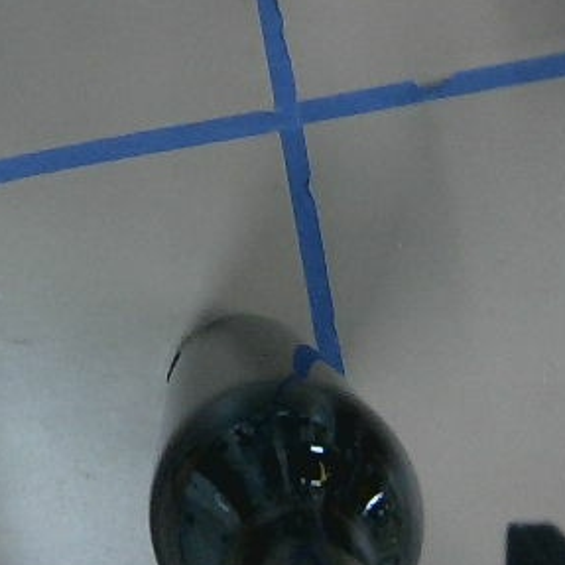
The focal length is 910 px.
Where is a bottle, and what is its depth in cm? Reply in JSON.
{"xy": [282, 497], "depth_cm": 21.6}
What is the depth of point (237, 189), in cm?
38.5
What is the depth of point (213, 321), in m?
0.39
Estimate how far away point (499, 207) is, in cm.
38.4
